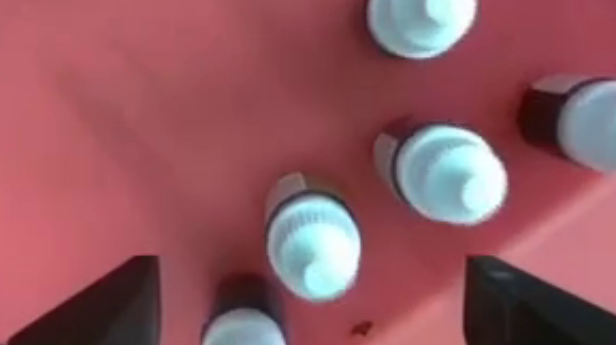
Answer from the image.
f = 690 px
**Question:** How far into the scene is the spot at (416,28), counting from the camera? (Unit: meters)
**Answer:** Depth: 0.123 m.

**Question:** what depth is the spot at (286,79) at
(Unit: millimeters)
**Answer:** 165 mm from the camera.

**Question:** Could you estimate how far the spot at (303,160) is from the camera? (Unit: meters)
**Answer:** Roughly 0.168 m from the viewpoint.

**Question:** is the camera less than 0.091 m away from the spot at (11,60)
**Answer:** no

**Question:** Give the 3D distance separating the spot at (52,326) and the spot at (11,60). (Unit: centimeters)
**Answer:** Around 10.0 cm, point to point.

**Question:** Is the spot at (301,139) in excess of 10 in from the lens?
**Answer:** no

